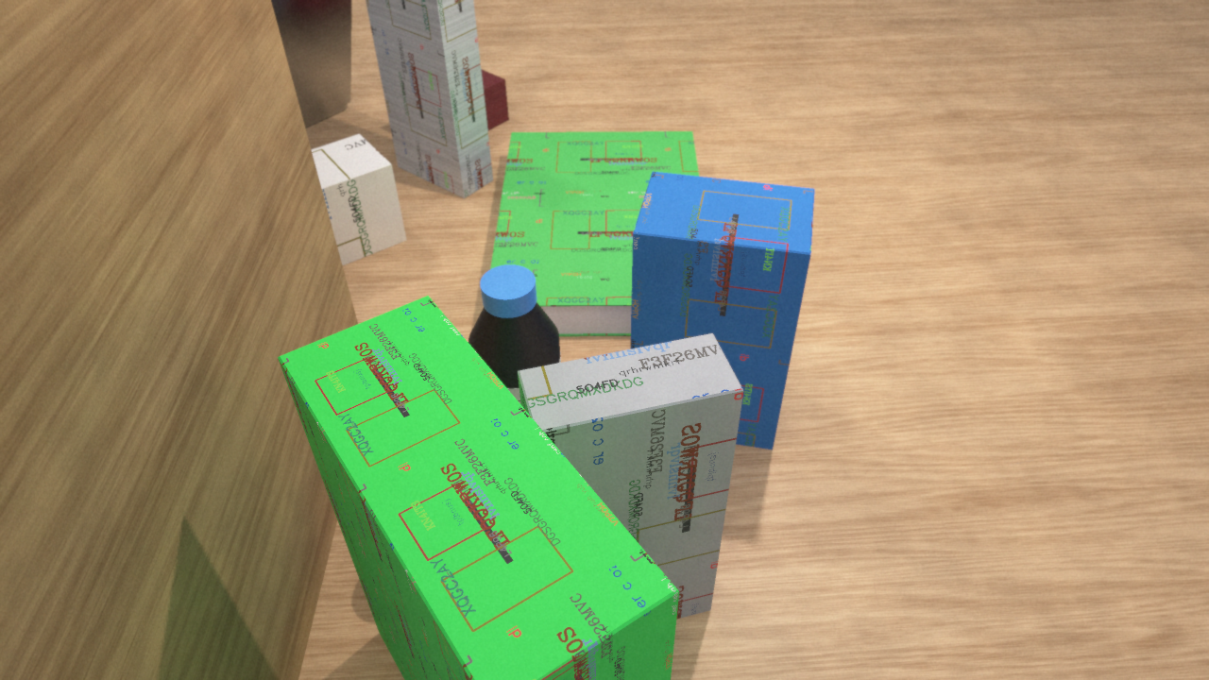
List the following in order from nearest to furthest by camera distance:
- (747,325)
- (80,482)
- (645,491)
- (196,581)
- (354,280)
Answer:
1. (80,482)
2. (196,581)
3. (645,491)
4. (747,325)
5. (354,280)

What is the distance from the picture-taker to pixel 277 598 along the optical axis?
1.390ft

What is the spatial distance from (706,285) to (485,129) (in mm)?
356

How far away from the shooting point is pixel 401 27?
2.288ft

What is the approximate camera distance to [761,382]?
0.522 m

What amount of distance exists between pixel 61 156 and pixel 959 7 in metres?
1.083

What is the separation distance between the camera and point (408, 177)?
31.62 inches

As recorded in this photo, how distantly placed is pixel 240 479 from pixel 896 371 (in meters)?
0.436

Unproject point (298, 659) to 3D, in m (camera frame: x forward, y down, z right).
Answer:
(0.452, 0.167, -0.160)

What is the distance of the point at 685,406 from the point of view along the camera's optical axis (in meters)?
0.355

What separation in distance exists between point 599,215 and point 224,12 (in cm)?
36.7

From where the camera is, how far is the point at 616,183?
73.7cm

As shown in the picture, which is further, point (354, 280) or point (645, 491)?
point (354, 280)

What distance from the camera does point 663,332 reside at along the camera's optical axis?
1.678ft

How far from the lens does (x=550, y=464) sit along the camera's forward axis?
0.946 ft

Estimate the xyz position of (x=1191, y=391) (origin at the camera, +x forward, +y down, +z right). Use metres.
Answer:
(0.598, 0.036, 0.405)

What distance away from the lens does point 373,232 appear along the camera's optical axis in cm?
70.6

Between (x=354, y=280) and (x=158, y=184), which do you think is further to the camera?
(x=354, y=280)

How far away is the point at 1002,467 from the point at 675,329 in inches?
9.17

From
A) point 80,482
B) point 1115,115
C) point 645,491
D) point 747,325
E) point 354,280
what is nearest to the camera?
point 80,482

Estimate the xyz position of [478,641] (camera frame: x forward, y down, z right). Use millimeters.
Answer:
(242, 84, -35)

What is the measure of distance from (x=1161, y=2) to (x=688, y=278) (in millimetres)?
974

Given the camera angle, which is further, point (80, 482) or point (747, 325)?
point (747, 325)
